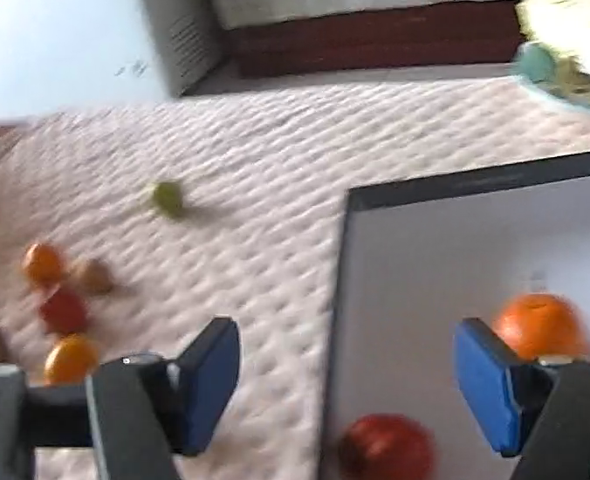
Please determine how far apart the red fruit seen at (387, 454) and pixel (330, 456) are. 0.8 inches
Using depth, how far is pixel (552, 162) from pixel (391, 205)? 3.7 inches
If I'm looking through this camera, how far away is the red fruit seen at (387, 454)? 8.6 inches
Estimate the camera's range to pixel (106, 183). 21.2 inches
